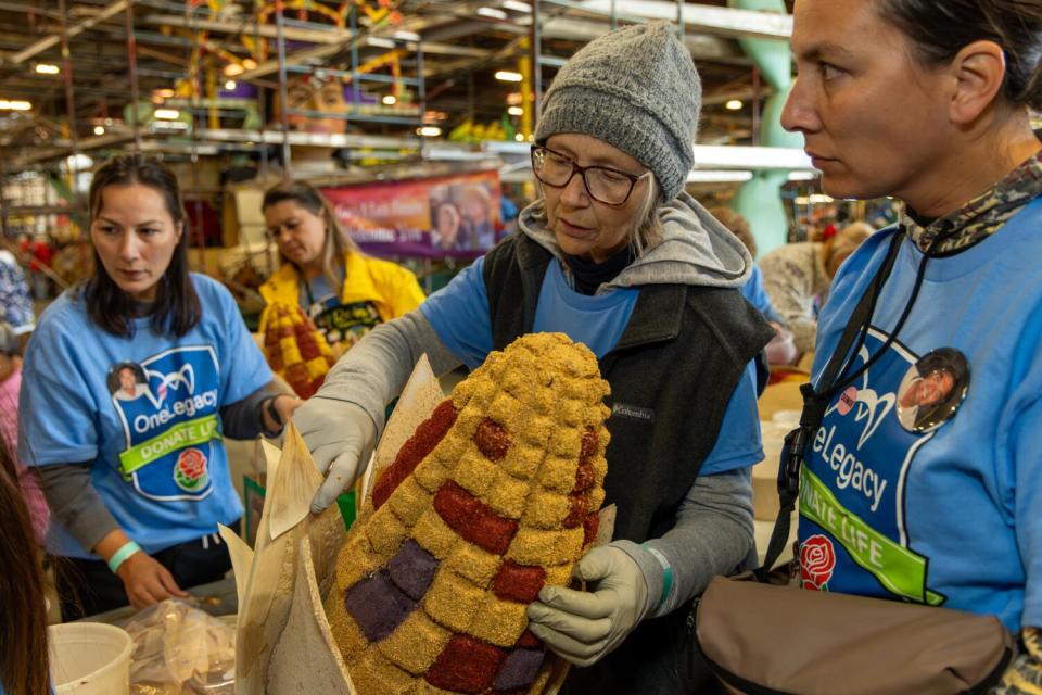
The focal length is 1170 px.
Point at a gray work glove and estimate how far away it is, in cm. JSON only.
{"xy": [592, 607], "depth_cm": 108.4}
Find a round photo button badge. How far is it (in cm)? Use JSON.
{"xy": [932, 390], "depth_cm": 105.4}
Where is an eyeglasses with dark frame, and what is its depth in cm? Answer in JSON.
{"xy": [592, 176], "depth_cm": 142.5}
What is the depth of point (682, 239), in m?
1.42
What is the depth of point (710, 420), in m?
1.35
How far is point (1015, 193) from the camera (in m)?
1.05
